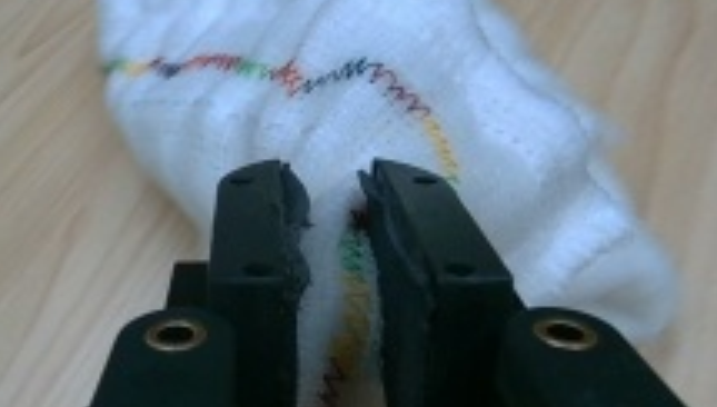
i need the depth for the point at [105, 108]
[centimetres]
22.4 cm
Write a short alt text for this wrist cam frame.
A black two-jaw gripper is positioned over a white cloth with multicolored zigzag stitching on a wood-grain surface.
I need to know which of the cloth at pixel [371, 128] and the point at [551, 291] is farther from the camera.
The point at [551, 291]
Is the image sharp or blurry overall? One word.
Blurry
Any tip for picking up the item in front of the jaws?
Pinch a raised fold gently.
